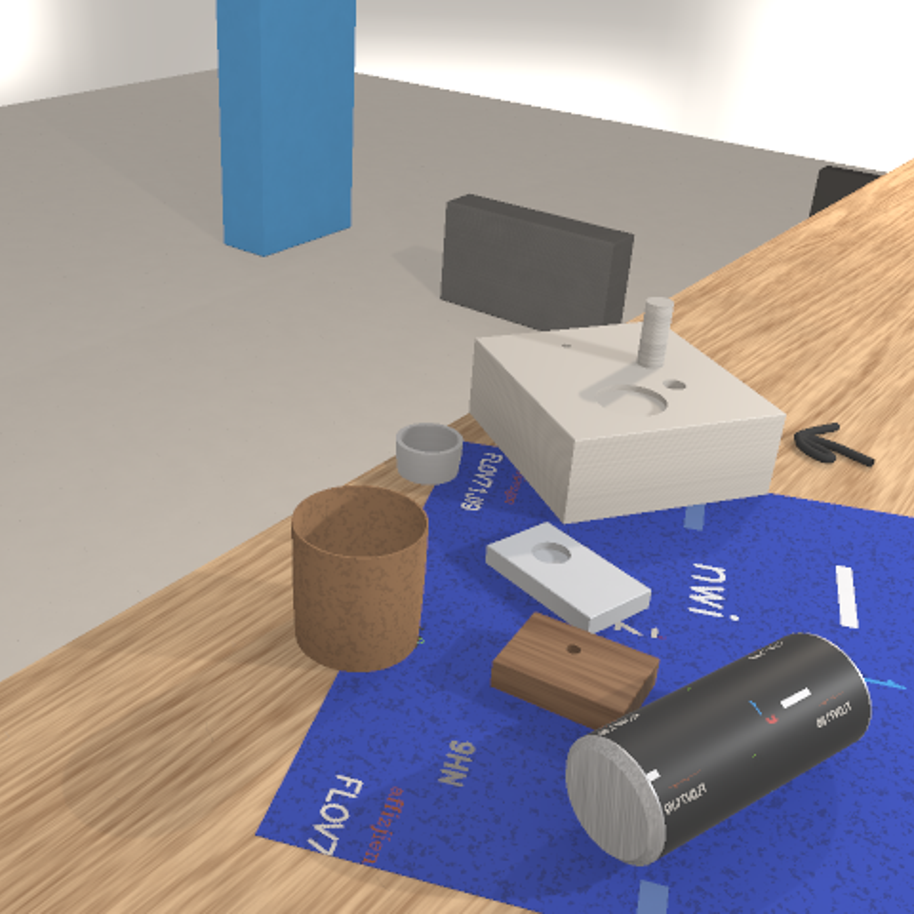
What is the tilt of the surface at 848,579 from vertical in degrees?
90°

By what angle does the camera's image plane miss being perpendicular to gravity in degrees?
61°

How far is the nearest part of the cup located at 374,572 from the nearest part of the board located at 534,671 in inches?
1.7 in

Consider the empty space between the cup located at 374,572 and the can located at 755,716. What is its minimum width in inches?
4.4 in

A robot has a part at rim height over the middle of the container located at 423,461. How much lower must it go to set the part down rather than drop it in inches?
0.7 in

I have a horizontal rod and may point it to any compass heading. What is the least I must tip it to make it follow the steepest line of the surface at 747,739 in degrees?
41°

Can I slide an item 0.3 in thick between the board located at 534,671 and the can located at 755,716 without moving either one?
yes

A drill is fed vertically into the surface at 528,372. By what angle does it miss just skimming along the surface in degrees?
90°

